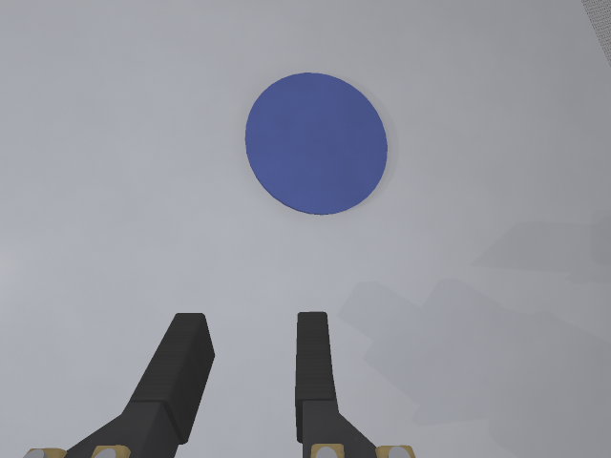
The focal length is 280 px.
Q: how about the coaster at x=316, y=143, is it farther than 0.08 m from the camera
(A) No
(B) Yes
A: B
Q: If you measured from the camera, would point x=72, y=257 or point x=440, y=275 be closer?
(A) point x=440, y=275
(B) point x=72, y=257
A: B
Q: If I drew a straight line from point x=72, y=364 to the coaster at x=316, y=143, how long would it be?
(A) 0.11 m
(B) 0.07 m
(C) 0.19 m
A: C
Q: Estimate the real-world distance between point x=72, y=257 and point x=440, y=275.
(A) 0.38 m
(B) 1.06 m
(C) 0.64 m
(D) 0.23 m
A: D
